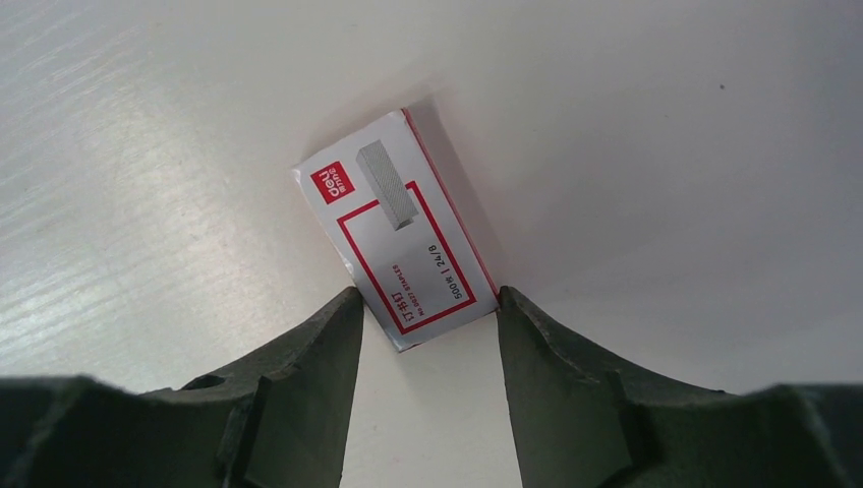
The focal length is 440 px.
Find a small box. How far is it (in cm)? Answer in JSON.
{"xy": [369, 182], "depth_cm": 13.0}
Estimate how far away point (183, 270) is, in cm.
14.9
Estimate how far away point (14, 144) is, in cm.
13.8
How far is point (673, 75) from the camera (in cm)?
13.1
